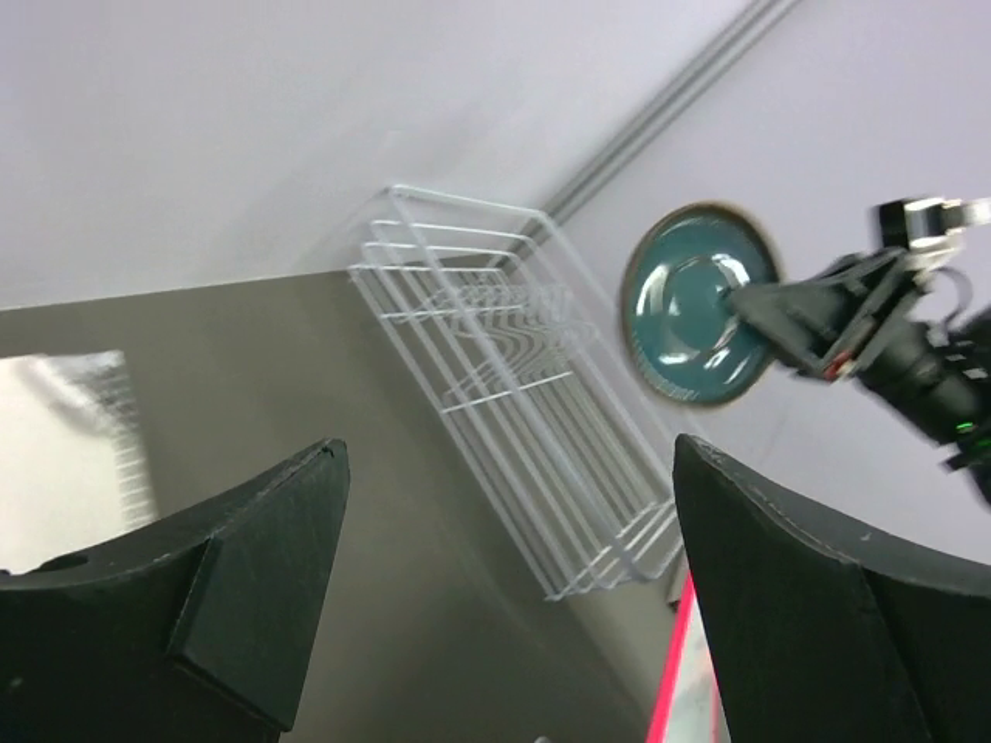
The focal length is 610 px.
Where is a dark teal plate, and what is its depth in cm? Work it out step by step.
Position in the image: (692, 352)
Endpoints: (687, 403), (710, 203)
Size in pixels = √((710 − 687)² + (403 − 203)²) = 201 px
Physical size ≈ 13.4 cm
Depth = focal length × physical size ÷ size in pixels = 610 × 13.4 ÷ 201 = 40.7 cm
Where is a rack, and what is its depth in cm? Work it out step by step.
Position in the image: (548, 455)
Endpoints: (419, 189), (657, 577)
Size in pixels = √((657 − 419)² + (577 − 189)²) = 455 px
Physical size ≈ 48.4 cm
Depth = focal length × physical size ÷ size in pixels = 610 × 48.4 ÷ 455 = 64.9 cm
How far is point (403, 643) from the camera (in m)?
0.416
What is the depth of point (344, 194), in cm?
49.6
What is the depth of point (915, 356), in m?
0.423
